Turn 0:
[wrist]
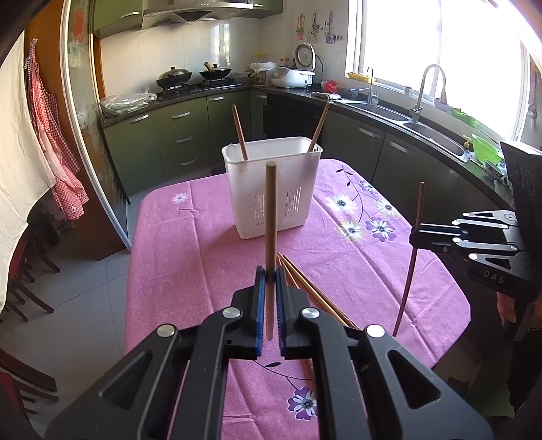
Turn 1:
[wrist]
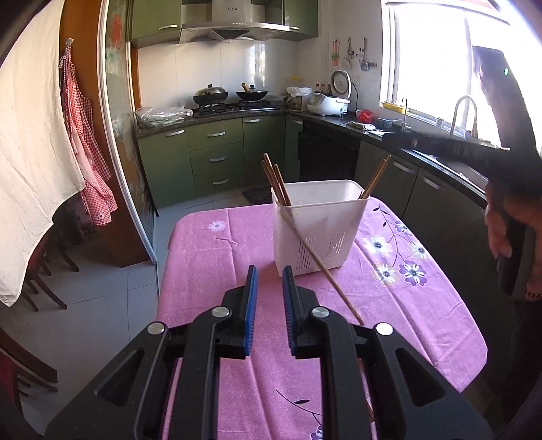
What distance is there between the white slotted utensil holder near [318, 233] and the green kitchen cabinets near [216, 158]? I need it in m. approx 1.576 metres
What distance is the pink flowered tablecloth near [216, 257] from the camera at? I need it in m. Roughly 0.409 metres.
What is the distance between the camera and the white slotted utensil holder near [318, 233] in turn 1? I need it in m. Close to 0.307 metres.
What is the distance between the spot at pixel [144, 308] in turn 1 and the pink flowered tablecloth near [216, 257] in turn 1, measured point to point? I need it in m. Just about 0.981 metres.
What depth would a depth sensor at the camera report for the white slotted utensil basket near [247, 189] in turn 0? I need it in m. 0.295 metres or so.
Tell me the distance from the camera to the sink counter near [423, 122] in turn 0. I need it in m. The camera is 0.951 metres from the sink counter near [423, 122] in turn 0.
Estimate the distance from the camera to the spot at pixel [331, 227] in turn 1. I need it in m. Roughly 0.304 metres.
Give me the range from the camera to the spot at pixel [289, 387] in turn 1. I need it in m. It's about 0.212 metres away.
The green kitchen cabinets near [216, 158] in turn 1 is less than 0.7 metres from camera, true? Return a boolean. false
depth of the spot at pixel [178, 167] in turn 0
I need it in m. Looks like 1.683 metres.
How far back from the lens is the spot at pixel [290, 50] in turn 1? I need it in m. It's roughly 1.787 metres from the lens.
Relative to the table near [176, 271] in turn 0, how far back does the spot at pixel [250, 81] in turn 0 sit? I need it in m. Roughly 1.347 metres farther from the camera.
